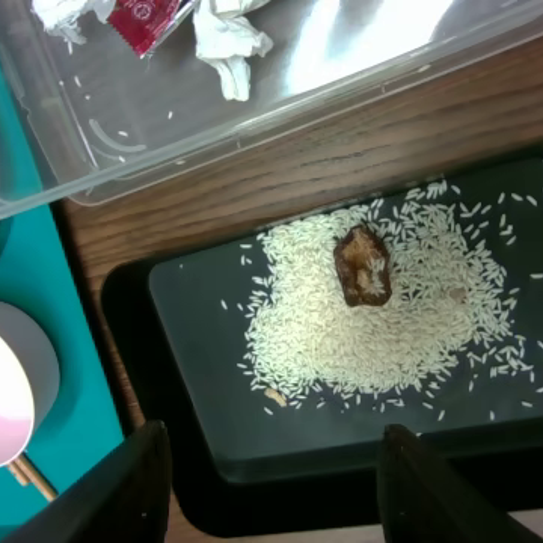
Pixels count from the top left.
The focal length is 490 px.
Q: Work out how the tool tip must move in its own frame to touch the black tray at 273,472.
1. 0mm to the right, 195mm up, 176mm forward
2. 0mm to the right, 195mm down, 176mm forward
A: 2
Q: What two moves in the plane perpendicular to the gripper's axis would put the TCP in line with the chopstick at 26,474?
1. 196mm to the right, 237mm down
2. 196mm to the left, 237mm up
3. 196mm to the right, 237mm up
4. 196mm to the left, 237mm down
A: 4
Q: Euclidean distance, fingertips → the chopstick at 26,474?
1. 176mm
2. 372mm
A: 2
